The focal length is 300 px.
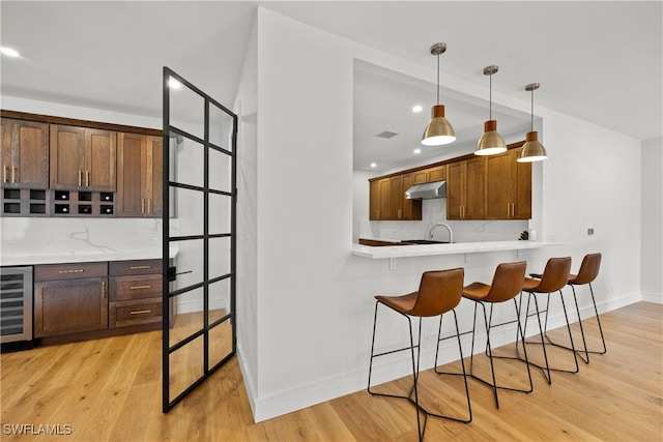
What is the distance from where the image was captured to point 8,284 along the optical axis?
2.87 metres

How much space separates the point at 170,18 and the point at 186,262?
3.02 m

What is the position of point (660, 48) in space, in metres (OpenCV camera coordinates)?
(2.63, -1.38, 2.37)

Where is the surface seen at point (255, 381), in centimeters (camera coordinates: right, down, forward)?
(-52, 110, 203)

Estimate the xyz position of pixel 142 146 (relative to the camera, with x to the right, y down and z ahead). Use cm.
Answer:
(-233, -92, 364)

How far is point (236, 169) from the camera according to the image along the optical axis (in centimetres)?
279

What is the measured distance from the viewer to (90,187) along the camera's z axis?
3.42 meters

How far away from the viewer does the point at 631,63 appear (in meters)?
2.59

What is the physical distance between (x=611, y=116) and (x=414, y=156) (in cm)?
291

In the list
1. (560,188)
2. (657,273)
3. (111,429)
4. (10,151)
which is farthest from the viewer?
(657,273)

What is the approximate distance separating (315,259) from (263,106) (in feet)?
3.63

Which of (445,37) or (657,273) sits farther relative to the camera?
(657,273)

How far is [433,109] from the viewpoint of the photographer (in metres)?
2.29

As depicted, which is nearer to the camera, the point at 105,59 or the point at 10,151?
the point at 105,59

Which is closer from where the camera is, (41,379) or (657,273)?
(41,379)

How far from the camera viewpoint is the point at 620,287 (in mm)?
4586

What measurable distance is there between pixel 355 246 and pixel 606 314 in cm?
436

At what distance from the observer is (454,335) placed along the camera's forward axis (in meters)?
2.74

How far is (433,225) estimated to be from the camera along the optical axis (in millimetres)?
5836

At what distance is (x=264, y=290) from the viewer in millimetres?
1976

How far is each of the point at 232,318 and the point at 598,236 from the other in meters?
4.95

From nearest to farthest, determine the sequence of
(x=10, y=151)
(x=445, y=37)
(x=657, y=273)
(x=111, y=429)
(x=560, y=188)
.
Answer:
(x=111, y=429) → (x=445, y=37) → (x=10, y=151) → (x=560, y=188) → (x=657, y=273)

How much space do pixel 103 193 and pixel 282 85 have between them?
2940mm
